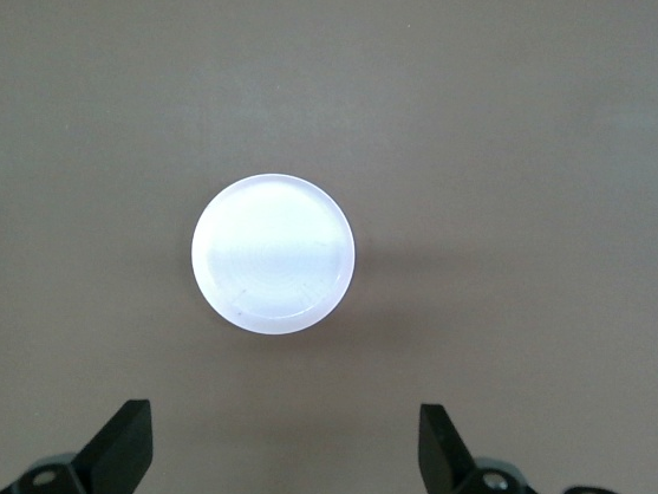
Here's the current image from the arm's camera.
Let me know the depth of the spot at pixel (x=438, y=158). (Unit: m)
0.531 m
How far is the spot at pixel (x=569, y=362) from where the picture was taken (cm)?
57.1 cm
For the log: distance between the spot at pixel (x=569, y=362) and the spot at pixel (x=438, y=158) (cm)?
30.3 cm
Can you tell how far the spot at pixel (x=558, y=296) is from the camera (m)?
0.560 m
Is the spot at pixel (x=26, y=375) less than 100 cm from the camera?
yes
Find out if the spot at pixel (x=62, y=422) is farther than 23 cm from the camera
yes
